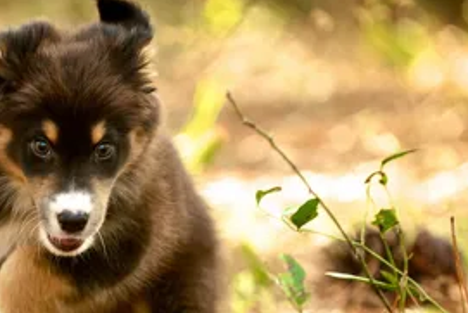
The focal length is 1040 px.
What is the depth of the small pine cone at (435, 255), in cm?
605.9
